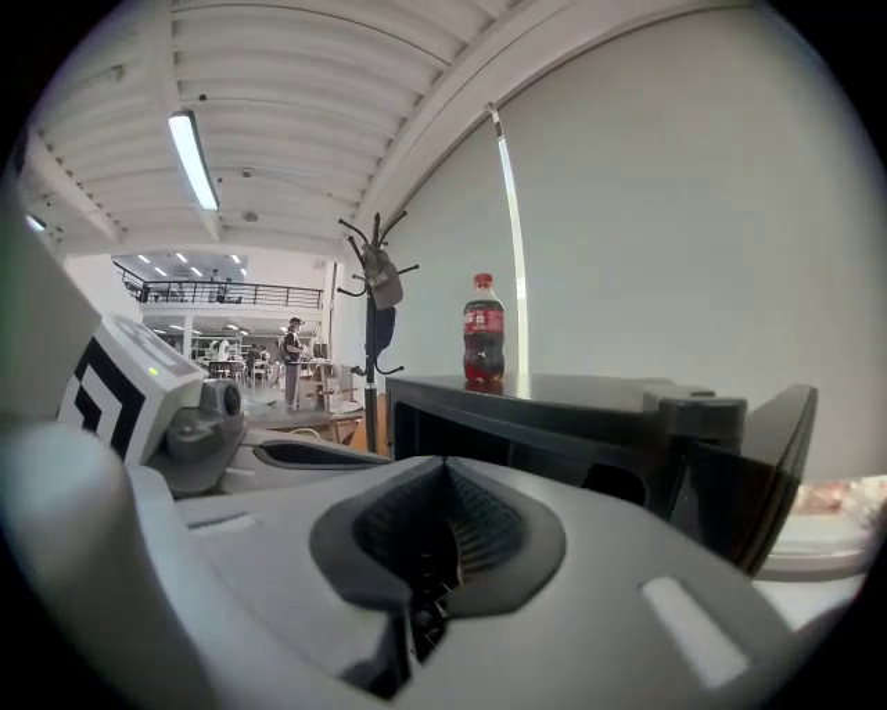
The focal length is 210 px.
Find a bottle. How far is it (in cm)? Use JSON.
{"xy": [482, 329], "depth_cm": 28.7}
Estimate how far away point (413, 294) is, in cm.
152.2
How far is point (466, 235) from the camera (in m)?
1.049
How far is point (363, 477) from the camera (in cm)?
7.7
